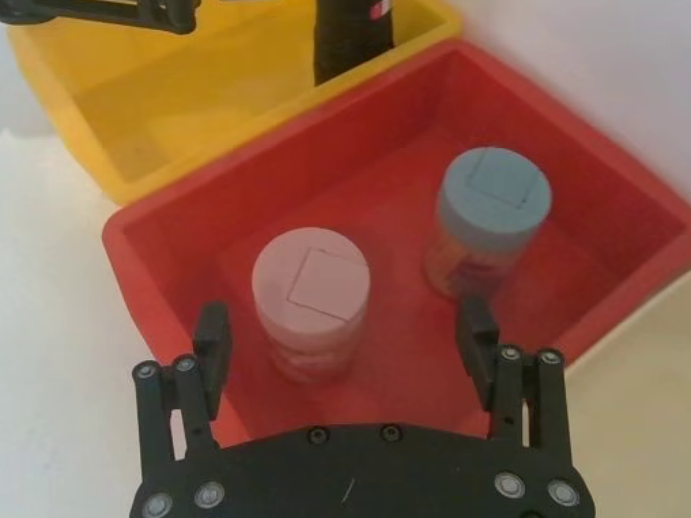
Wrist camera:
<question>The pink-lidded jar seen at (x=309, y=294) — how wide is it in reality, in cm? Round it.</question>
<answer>5 cm</answer>
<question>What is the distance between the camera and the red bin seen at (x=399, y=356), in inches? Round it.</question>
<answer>11 in</answer>
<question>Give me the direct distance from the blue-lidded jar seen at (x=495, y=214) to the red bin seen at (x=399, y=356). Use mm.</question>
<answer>97 mm</answer>
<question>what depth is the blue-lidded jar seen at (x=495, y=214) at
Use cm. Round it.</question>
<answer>24 cm</answer>
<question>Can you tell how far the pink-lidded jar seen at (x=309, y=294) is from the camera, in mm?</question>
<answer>216 mm</answer>
